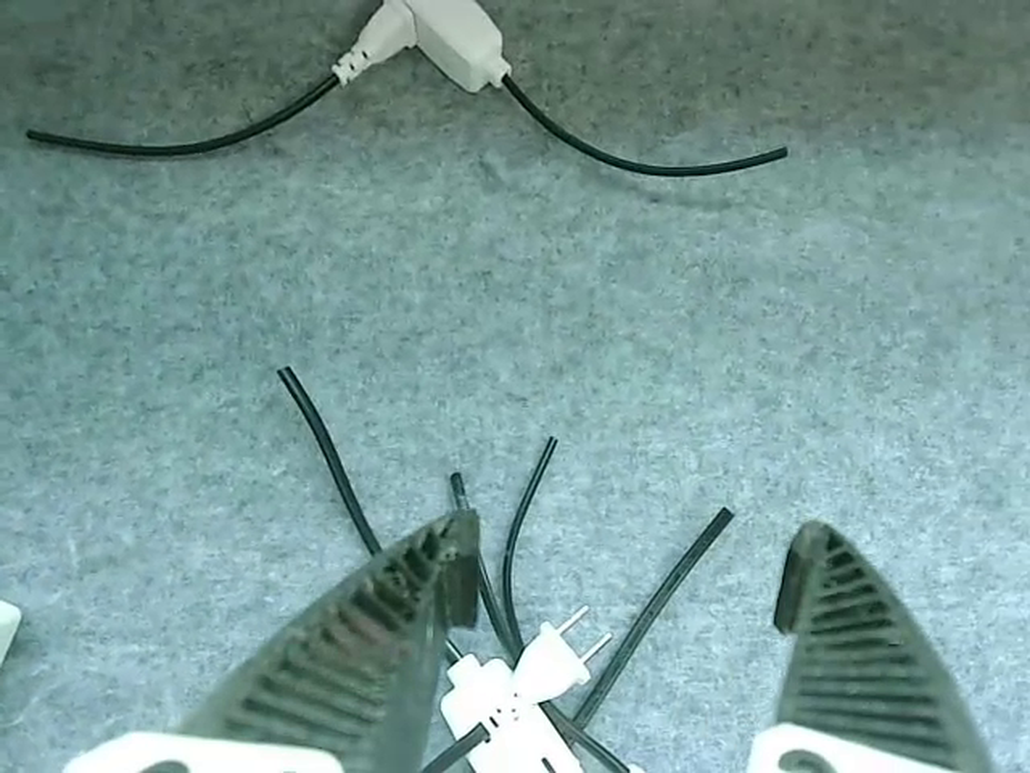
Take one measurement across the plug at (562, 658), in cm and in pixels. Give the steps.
Real size: about 2.3 cm
Opposite edges: (535, 639), (589, 677)
Apparent size = sqrt((589 - 535)^2 + (677 - 639)^2) = 66 px
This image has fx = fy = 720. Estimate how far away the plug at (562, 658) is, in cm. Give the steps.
Depth = focal length * real size / apparent size = 720 * 2.3 / 66 = 25.1 cm
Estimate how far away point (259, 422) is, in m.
0.284
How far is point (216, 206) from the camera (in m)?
0.296
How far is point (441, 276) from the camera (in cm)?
30.1
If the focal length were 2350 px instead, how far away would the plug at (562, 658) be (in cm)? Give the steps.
Depth = focal length * real size / apparent size = 2350 * 2.3 / 66 = 81.9 cm
